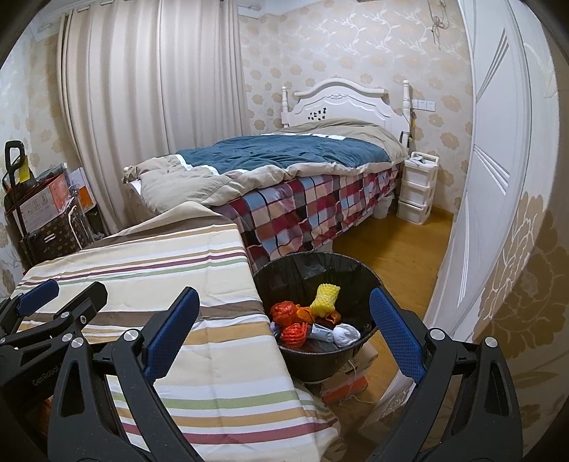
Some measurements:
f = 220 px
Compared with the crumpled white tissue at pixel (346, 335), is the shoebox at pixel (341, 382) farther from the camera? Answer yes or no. Yes
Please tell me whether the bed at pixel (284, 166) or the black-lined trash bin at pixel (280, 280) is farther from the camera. The bed
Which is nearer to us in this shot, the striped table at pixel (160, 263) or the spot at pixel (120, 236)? The striped table at pixel (160, 263)
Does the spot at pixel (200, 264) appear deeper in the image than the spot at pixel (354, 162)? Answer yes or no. No
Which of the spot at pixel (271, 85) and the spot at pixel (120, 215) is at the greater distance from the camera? The spot at pixel (271, 85)
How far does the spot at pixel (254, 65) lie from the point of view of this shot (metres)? 2.258 m
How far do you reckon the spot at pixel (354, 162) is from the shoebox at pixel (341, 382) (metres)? 1.008 m
